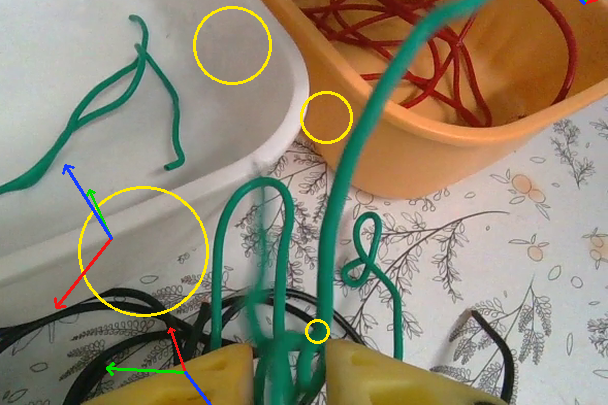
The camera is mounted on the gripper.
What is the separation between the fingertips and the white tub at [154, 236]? 5.7 cm
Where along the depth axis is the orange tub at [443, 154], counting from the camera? 14.9 cm
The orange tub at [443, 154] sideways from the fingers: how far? 5.8 cm right
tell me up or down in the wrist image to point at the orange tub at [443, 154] Up
